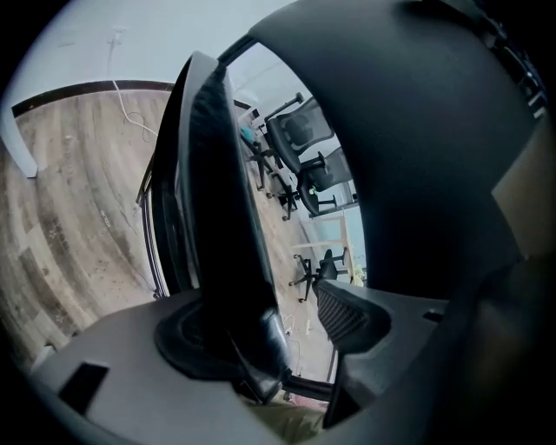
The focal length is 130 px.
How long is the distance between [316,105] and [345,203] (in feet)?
5.635

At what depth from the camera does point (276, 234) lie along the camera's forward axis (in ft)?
5.205

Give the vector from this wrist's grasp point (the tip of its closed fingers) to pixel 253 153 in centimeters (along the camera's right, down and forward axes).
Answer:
(-28.9, -87.6, 135.6)

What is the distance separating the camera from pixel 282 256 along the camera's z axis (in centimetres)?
158.9

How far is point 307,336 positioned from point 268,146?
3.114 m

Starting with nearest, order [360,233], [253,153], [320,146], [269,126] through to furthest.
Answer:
1. [269,126]
2. [253,153]
3. [320,146]
4. [360,233]

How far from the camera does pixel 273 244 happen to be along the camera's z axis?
147.8cm

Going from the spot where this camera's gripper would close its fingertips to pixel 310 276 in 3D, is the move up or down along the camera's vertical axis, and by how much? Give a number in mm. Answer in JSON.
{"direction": "down", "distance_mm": 717}

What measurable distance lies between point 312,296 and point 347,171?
2172 mm

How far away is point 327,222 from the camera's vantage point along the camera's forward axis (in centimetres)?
262.4

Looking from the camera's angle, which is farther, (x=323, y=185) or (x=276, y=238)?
(x=323, y=185)

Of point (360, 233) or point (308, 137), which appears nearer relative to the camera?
point (308, 137)

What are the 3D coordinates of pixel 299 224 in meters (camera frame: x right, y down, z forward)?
(0.401, 0.067, 2.253)

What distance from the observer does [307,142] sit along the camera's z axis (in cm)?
139.1

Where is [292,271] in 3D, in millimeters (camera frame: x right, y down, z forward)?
(220, 703, 1721)

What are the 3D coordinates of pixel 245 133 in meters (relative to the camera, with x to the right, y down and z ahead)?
(-0.380, -1.076, 1.400)

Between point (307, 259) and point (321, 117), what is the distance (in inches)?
81.63

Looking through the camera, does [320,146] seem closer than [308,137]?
No

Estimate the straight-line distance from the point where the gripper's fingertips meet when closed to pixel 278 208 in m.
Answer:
1.676

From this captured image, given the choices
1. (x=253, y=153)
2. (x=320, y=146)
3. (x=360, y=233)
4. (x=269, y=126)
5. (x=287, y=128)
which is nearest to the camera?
(x=269, y=126)

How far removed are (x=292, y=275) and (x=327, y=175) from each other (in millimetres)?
1459

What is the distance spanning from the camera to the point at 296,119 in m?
1.222

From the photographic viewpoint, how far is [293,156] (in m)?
1.158

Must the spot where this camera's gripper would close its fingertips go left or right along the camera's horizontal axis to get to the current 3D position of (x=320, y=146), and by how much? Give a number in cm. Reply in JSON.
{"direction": "right", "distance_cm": 62.2}

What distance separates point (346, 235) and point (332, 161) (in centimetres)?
96.4

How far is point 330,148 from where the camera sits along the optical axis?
1.645 metres

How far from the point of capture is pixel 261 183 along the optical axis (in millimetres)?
1514
